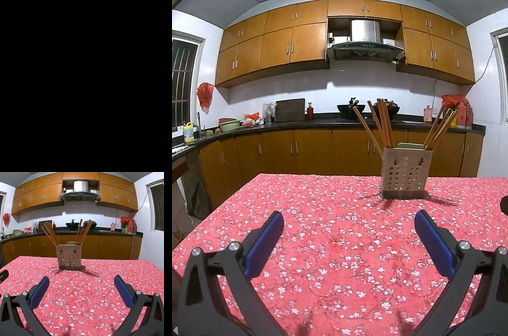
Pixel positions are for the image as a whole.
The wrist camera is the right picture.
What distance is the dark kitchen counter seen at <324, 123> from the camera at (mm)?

1484 mm

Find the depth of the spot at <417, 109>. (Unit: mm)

1889 mm

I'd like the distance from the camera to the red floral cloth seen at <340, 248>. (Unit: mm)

257 mm

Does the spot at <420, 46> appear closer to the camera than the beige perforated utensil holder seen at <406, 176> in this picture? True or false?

false

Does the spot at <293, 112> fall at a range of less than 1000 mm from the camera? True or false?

false

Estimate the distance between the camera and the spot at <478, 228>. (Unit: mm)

244 mm

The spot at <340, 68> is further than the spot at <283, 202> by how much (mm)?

1375 mm

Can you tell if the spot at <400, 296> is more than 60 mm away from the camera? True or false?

true

